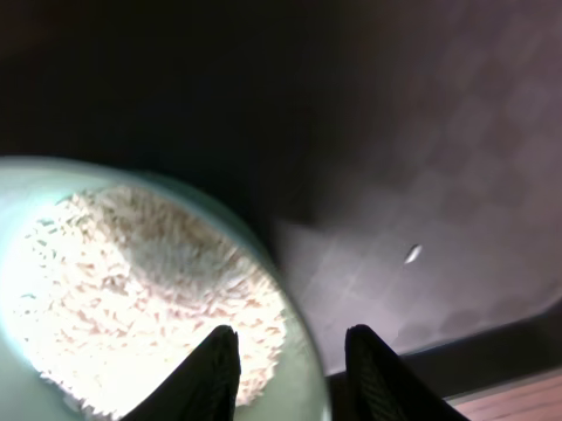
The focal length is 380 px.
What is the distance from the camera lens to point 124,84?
0.11m

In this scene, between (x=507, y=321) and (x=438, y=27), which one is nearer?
(x=438, y=27)

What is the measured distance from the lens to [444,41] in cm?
10.8

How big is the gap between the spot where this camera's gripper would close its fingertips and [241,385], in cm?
4.6

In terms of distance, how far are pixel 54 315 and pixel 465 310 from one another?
141 millimetres

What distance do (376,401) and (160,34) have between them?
0.11 metres

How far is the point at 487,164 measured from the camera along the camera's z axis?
0.387ft

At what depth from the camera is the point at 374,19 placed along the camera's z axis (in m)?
0.11

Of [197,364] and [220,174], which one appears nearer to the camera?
[197,364]

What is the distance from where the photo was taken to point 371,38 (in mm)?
108

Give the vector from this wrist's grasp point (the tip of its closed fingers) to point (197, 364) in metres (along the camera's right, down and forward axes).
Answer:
(-0.017, -0.005, -0.024)

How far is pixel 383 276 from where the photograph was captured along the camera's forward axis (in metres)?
0.13

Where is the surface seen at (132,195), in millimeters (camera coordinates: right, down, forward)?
(-44, -4, 115)

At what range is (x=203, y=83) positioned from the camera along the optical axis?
4.43 inches

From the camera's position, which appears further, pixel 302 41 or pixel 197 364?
pixel 302 41

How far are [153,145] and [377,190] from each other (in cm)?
7.1

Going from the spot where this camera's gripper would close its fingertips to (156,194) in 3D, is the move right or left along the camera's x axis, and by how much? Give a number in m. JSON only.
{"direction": "left", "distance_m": 0.038}

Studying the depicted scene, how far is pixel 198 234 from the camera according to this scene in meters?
0.12

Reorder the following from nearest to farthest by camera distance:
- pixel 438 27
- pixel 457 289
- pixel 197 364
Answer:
pixel 197 364 < pixel 438 27 < pixel 457 289

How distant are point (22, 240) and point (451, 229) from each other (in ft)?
0.45

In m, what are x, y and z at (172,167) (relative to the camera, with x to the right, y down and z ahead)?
(-0.034, -0.013, 0.120)

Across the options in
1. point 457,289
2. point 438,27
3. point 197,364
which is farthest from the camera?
point 457,289

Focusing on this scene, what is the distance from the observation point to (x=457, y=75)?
11.1 cm

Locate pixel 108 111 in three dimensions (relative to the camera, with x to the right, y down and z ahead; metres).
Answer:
(-0.052, -0.030, 0.115)

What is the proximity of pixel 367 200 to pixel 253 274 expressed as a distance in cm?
4.3

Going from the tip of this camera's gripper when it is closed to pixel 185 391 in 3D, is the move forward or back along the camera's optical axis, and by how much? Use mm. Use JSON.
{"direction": "back", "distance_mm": 33}

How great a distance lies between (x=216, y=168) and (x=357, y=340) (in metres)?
0.07
